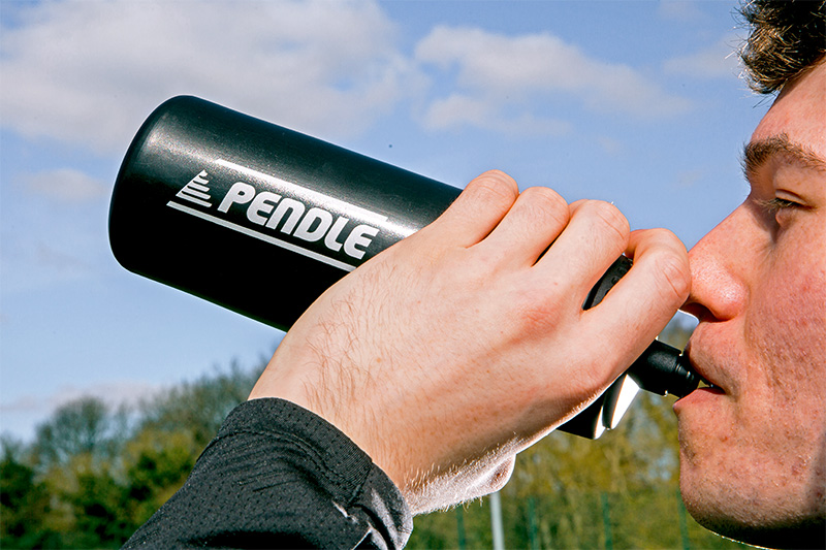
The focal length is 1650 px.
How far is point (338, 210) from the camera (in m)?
0.625
